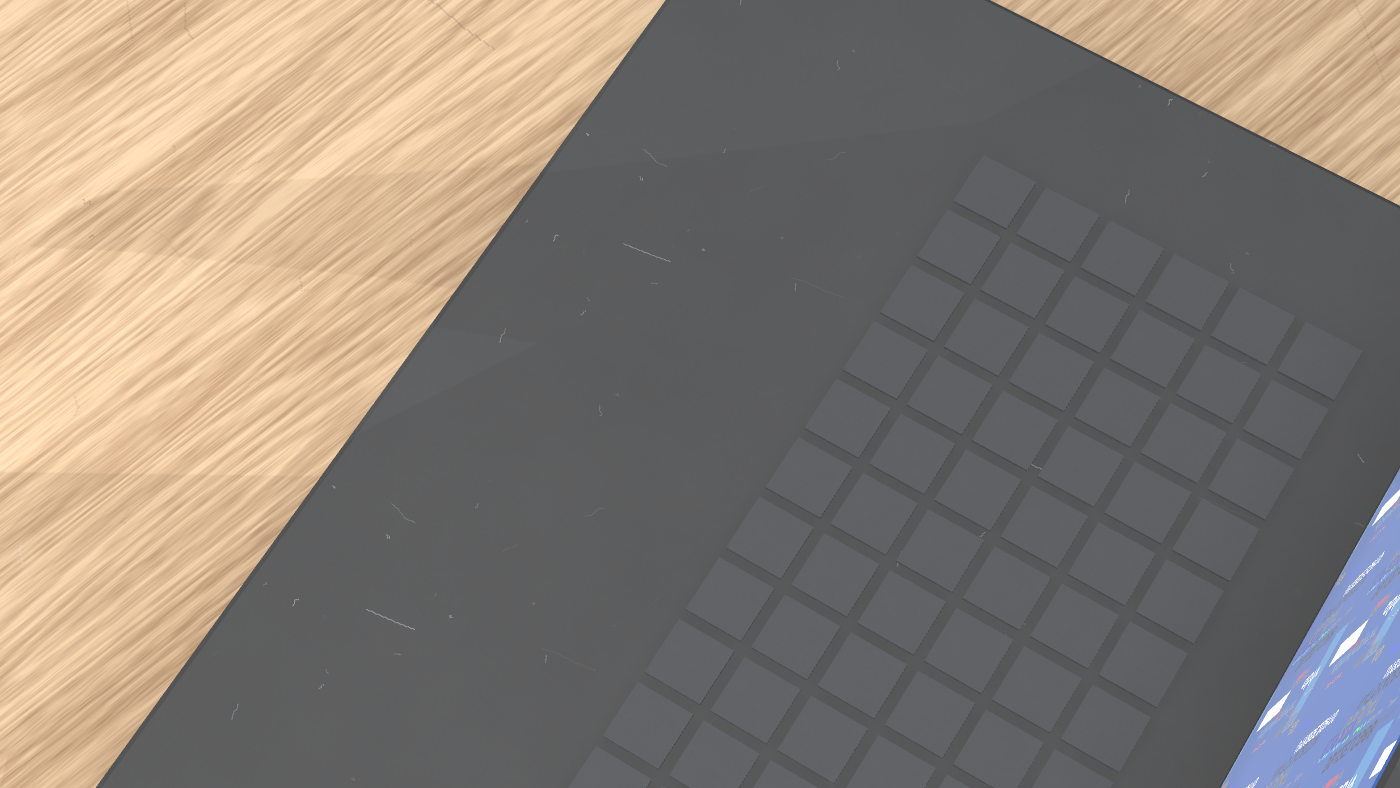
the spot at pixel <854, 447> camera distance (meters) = 0.69
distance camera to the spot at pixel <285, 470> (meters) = 0.71
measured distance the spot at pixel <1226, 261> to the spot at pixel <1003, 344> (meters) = 0.06
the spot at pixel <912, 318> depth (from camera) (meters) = 0.71
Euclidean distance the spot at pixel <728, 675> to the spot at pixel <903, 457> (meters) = 0.07
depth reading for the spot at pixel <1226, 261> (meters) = 0.71
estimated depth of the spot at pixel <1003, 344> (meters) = 0.70
